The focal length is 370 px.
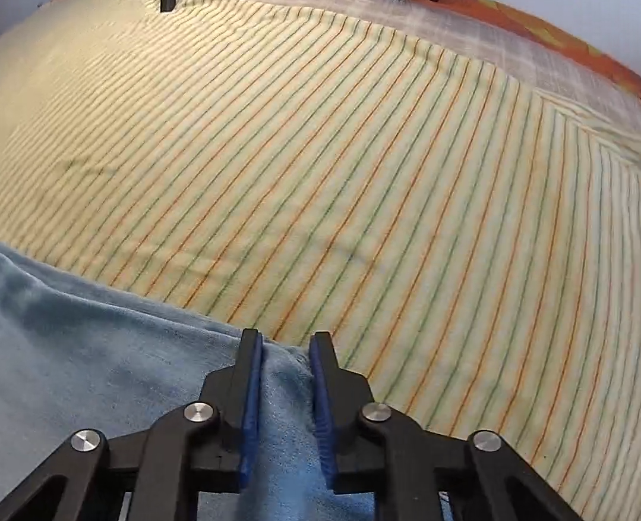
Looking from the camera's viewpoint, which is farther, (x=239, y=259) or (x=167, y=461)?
(x=239, y=259)

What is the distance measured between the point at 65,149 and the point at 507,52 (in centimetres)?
31.7

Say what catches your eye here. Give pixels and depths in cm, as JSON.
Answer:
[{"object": "yellow striped sheet", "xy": [338, 159], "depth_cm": 16.7}]

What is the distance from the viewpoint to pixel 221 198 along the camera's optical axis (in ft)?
0.522

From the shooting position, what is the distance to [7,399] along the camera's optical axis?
0.109m

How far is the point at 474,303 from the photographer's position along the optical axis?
0.136 meters

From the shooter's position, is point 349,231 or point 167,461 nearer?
point 167,461

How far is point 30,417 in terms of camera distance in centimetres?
10.7

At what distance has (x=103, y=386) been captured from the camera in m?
0.116

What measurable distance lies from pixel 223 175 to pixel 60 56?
0.838ft

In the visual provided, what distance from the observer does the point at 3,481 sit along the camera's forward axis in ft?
0.295

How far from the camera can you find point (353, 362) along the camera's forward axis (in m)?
0.127

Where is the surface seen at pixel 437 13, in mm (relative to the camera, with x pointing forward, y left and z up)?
(243, -103, 200)

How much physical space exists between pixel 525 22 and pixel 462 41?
0.391 ft

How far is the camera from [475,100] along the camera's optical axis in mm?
187

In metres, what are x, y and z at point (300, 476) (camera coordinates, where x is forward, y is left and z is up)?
(0.099, 0.004, -0.066)

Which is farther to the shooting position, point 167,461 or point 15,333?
point 15,333

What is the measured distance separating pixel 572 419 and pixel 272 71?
0.237 meters
